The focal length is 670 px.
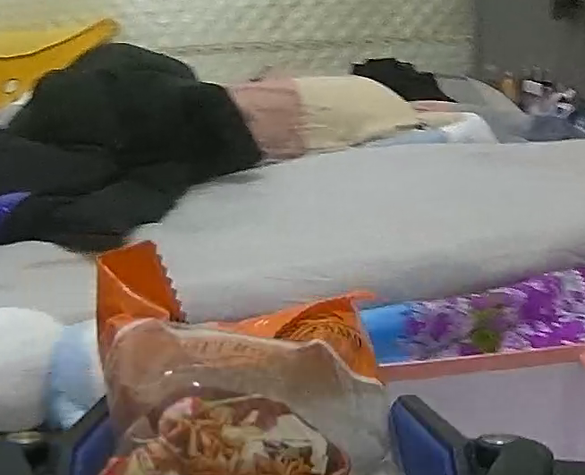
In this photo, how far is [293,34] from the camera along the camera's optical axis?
1.94 m

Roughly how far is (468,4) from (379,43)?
0.34m

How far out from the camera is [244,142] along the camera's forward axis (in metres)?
1.00

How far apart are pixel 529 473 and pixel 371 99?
1256 mm

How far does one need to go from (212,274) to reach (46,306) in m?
0.19

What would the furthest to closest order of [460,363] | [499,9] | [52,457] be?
[499,9]
[460,363]
[52,457]

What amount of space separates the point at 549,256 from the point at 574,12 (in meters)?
1.65

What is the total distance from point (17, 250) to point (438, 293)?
1.704ft

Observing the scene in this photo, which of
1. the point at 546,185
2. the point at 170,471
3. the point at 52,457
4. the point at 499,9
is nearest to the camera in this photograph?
the point at 52,457

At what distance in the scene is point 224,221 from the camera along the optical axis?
88.6 cm

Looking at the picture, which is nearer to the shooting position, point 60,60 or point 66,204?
point 66,204

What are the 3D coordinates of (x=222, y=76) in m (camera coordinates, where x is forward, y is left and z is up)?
(1.938, 0.206, 0.481)

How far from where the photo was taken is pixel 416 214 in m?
0.84

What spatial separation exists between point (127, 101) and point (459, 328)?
608 mm

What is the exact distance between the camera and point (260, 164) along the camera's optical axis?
107.3 cm

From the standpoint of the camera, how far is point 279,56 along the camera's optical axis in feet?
6.40

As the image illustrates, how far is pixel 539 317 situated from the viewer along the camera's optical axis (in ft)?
2.33

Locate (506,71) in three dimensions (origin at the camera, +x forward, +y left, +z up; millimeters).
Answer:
(2135, -731, 565)

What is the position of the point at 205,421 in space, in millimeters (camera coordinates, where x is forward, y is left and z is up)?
(122, 16, -35)

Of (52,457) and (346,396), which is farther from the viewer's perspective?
(346,396)

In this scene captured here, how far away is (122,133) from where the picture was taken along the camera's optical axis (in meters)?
0.97

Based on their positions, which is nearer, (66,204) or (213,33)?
(66,204)

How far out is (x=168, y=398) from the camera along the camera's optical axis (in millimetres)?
124
